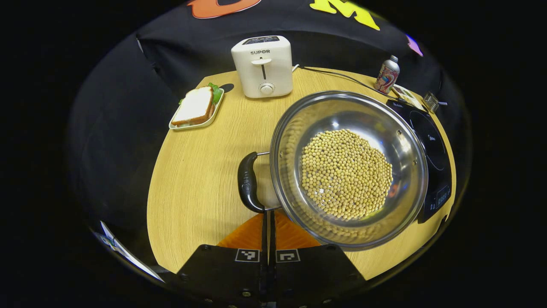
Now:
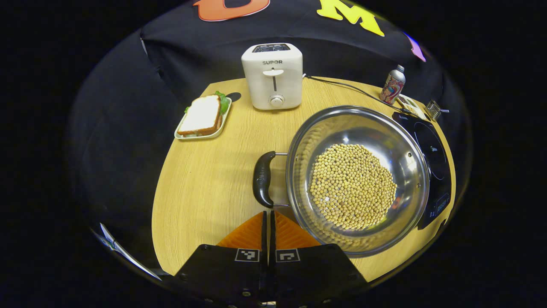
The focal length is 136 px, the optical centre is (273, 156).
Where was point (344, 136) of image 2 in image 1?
[333, 121]
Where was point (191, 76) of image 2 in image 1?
[186, 70]
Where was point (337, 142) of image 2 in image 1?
[325, 128]
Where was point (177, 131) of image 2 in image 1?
[172, 122]
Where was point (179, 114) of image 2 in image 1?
[174, 107]
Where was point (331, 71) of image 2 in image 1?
[325, 62]
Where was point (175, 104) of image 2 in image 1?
[171, 98]
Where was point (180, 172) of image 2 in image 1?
[174, 161]
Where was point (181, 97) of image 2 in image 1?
[176, 91]
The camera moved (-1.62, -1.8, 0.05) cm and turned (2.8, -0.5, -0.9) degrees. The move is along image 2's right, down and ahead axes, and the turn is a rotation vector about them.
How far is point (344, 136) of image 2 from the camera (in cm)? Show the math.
Same point in image 1: (333, 121)
Lens distortion: too large to triangulate
Estimated depth ≈ 23.5 cm
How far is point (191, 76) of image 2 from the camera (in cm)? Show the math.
Same point in image 1: (186, 70)
Lens distortion: too large to triangulate
Estimated depth ≈ 39.4 cm
